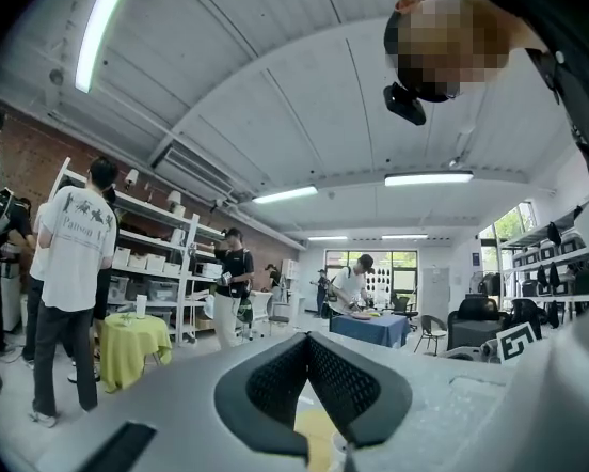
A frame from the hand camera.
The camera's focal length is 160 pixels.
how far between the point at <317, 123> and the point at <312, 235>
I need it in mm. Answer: About 4109 mm.
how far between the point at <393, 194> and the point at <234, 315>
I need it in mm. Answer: About 3404 mm.
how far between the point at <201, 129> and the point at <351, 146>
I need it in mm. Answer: About 2097 mm.
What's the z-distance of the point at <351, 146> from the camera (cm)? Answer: About 199 cm.
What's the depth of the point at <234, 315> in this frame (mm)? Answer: About 1822 mm.
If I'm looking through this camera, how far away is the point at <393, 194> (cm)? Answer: About 283 cm.
